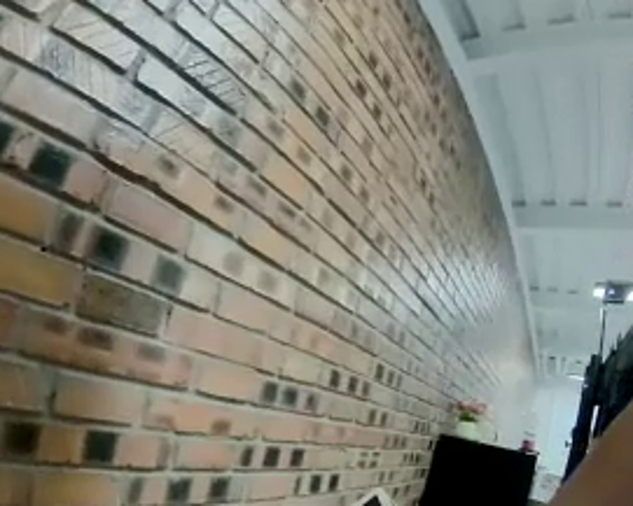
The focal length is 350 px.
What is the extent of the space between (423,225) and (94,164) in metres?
0.984

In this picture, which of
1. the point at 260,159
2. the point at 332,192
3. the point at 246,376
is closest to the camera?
the point at 246,376

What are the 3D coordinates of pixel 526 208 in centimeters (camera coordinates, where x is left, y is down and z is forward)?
(-173.6, -45.0, 282.9)

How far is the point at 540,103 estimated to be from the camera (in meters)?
2.007

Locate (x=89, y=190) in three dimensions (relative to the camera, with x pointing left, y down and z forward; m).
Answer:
(0.265, -0.089, 0.393)

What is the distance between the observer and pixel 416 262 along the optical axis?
1120 millimetres

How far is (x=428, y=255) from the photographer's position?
120.1cm

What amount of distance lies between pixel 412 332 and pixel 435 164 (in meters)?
0.606

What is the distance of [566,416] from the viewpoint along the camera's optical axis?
341.6 centimetres

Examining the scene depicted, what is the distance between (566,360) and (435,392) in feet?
11.610

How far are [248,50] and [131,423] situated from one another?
625 mm

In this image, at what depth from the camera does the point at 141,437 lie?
1.292 feet

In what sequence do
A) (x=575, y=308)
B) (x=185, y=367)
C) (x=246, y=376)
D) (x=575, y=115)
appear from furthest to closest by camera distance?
(x=575, y=308) > (x=575, y=115) > (x=246, y=376) > (x=185, y=367)

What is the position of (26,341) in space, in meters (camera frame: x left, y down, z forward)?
(0.317, 0.075, 0.312)

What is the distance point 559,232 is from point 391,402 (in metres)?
2.543

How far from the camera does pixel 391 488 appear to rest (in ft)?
3.274

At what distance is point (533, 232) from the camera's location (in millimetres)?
2797

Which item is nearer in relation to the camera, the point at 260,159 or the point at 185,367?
the point at 185,367

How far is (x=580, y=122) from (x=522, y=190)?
80.0cm

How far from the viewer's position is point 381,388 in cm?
92.9

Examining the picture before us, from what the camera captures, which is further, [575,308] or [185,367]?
[575,308]

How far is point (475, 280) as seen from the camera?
1707mm

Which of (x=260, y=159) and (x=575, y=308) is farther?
(x=575, y=308)
